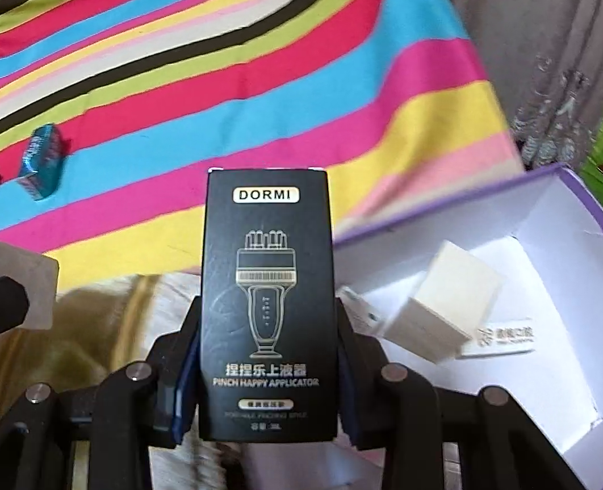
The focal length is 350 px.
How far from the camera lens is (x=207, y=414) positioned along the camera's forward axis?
84mm

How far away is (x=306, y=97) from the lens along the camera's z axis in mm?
276

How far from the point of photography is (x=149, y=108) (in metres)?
0.297

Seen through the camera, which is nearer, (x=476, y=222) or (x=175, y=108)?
(x=476, y=222)

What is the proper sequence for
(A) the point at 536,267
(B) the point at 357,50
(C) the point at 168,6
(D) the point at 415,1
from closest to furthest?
(D) the point at 415,1
(B) the point at 357,50
(A) the point at 536,267
(C) the point at 168,6

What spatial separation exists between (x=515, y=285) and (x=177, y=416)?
33.7cm

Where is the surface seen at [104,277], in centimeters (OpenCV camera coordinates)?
(-13.2, 2.5, 20.9)

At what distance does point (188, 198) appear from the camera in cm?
23.9

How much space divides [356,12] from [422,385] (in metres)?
0.330

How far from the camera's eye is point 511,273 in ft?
1.013

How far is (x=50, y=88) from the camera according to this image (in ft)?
1.137

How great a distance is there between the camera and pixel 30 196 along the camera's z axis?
0.249 metres

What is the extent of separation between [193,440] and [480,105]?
29.1 centimetres

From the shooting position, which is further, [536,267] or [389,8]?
[536,267]

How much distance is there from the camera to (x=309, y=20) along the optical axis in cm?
31.9

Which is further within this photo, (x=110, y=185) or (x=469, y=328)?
(x=110, y=185)

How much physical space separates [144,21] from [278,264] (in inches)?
20.57

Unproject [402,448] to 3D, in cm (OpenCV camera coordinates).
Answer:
(2.0, 4.0, 5.8)

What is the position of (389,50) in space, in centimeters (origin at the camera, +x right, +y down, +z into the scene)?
(7.1, -14.7, 23.4)

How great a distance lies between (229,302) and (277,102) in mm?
233

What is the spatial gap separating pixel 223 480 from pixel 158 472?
0.032 m

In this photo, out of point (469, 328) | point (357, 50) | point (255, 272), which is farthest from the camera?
point (357, 50)

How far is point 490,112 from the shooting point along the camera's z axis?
0.781 ft
